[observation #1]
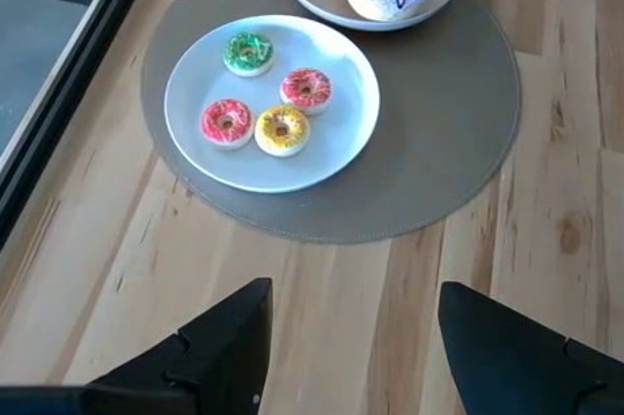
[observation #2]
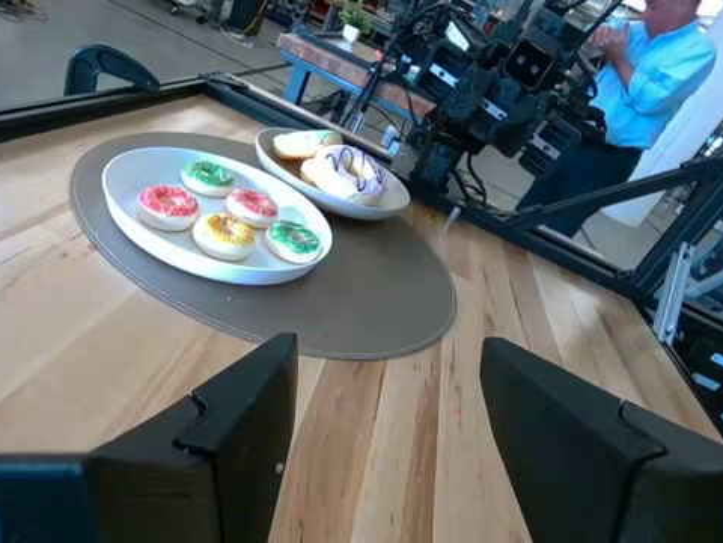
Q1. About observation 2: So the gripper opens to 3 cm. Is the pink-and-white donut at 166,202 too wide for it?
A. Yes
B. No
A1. A.

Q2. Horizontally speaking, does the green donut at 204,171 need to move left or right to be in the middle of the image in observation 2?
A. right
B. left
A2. A.

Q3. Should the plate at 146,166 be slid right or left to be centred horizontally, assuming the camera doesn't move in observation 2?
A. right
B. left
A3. A.

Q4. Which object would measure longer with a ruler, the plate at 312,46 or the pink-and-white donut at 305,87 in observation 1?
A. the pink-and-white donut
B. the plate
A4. B.

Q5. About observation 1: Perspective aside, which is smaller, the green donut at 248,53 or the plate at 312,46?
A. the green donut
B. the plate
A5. A.

